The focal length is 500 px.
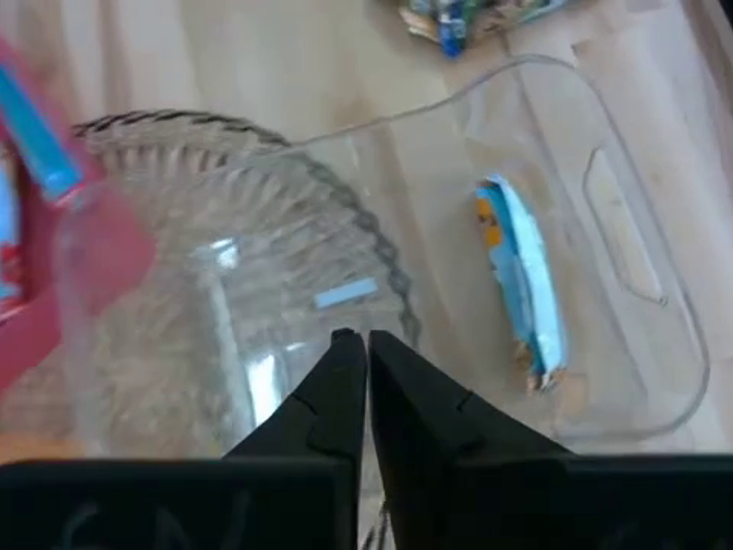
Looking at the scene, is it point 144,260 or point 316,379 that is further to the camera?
point 144,260

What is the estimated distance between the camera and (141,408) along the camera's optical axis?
0.310 metres

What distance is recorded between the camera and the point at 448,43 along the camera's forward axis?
33.7 cm

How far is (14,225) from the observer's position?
32.4 cm

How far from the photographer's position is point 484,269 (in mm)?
318

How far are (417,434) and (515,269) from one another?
0.763 ft

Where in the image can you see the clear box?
(651, 329)

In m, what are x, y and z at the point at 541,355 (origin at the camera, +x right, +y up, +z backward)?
(0.094, -0.044, -0.279)

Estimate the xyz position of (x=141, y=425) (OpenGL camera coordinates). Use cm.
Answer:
(-14.5, -9.6, -30.8)

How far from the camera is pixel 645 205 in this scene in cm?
32.0

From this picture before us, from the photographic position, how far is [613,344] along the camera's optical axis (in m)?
0.306

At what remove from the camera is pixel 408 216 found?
12.89 inches

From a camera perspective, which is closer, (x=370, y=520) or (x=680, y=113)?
(x=370, y=520)

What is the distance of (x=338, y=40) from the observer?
0.354 metres

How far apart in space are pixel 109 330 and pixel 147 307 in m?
0.030

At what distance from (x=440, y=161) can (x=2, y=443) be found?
318 mm

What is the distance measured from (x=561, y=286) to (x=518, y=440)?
0.882ft
